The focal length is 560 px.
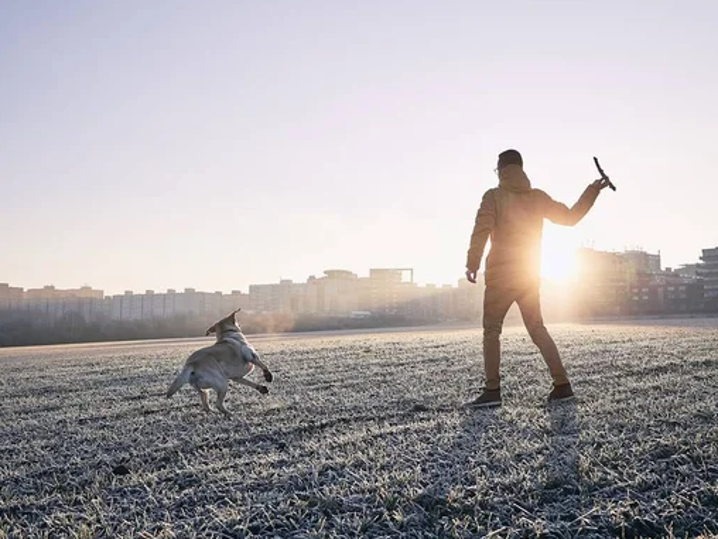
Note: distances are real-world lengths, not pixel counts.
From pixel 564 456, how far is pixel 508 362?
6.46 metres

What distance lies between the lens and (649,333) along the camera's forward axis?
62.4ft

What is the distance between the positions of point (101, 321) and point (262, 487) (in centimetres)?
6287

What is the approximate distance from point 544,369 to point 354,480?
5882mm

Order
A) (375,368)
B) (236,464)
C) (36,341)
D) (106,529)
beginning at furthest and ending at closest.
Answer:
(36,341) > (375,368) > (236,464) > (106,529)

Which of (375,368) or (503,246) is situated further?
(375,368)

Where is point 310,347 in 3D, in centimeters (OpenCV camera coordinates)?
(-158, 253, 1843)

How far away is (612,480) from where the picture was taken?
2837 millimetres

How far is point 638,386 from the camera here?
607 cm

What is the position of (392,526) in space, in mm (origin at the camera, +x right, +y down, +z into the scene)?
(141, 1084, 2389)

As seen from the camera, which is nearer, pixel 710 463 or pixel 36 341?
pixel 710 463

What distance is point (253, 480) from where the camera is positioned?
318cm

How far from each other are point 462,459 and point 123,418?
3911 millimetres

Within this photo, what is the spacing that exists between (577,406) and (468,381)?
2.45m

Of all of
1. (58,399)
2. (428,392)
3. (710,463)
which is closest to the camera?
(710,463)

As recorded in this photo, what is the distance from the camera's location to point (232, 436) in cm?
454

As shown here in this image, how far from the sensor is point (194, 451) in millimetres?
4044

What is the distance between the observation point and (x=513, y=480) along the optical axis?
2.91 meters

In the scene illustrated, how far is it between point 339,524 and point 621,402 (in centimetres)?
368

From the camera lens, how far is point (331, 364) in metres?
11.0

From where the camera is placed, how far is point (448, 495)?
2703 millimetres

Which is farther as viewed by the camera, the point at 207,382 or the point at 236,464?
the point at 207,382

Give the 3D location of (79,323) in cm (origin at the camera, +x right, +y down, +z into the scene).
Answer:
(-2812, 542, 5721)
